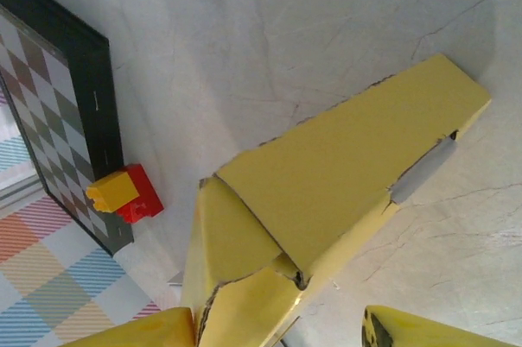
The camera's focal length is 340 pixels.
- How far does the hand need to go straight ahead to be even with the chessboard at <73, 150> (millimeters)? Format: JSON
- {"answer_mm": 307}
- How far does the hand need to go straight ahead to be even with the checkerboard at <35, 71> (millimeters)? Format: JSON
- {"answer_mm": 289}
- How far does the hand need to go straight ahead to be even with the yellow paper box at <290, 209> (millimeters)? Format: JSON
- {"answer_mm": 7}
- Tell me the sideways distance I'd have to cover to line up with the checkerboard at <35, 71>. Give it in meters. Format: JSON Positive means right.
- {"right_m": -0.240}
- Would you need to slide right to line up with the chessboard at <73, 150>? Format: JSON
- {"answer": false}
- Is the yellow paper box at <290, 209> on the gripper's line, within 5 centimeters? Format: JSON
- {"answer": true}
